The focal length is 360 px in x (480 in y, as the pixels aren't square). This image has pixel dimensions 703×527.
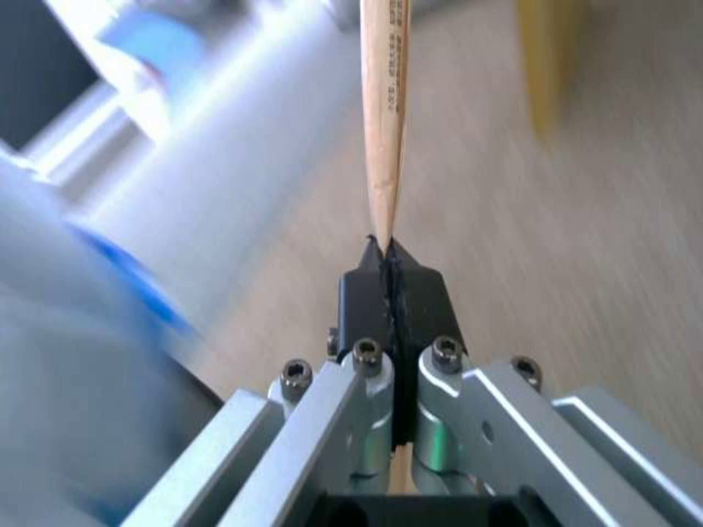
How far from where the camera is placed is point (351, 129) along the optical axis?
99.5 centimetres

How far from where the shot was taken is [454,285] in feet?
1.589

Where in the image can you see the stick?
(385,109)

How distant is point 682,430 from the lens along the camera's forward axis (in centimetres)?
28.2
